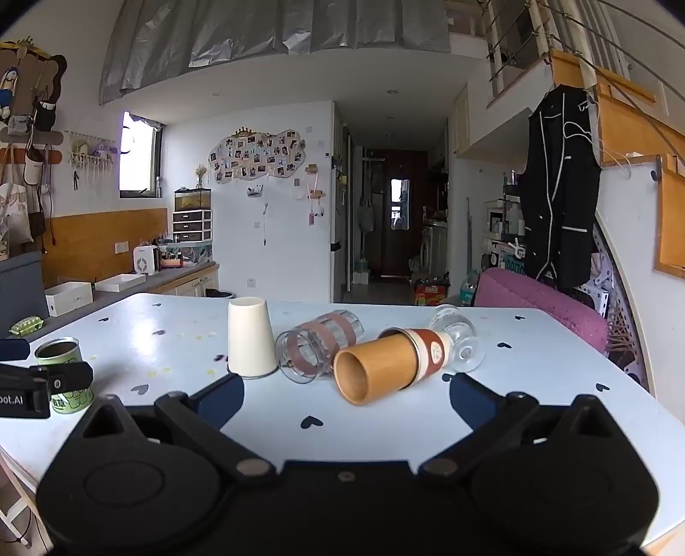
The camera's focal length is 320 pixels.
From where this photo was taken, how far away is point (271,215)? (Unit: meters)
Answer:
2.65 meters
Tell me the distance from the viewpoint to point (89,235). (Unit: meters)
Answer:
1.74 meters
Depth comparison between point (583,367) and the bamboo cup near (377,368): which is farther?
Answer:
point (583,367)
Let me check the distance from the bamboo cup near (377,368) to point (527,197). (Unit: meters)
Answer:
1.01 meters
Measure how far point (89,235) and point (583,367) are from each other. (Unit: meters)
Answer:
2.73 meters
